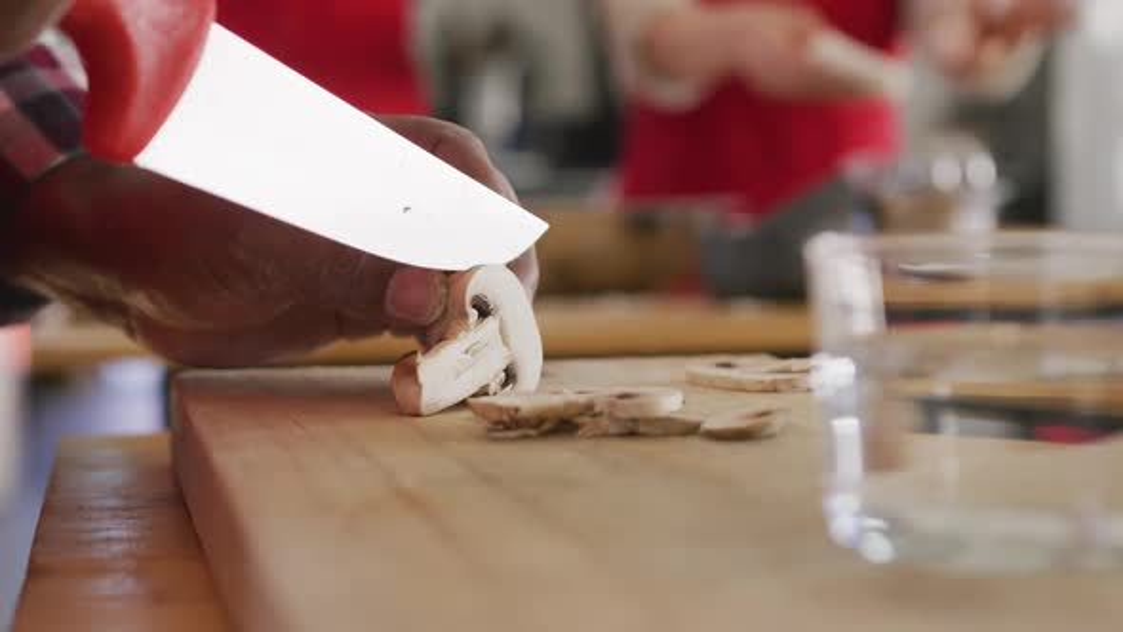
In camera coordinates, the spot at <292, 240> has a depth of 76.9 centimetres.
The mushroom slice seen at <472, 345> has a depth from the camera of 74.7 centimetres.
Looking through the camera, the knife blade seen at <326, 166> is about 69.3 centimetres away.
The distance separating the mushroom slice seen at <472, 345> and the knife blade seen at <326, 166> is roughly 8.6 centimetres.
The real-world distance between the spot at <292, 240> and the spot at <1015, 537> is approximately 30.4 centimetres.
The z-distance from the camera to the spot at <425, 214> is 72.8 centimetres.
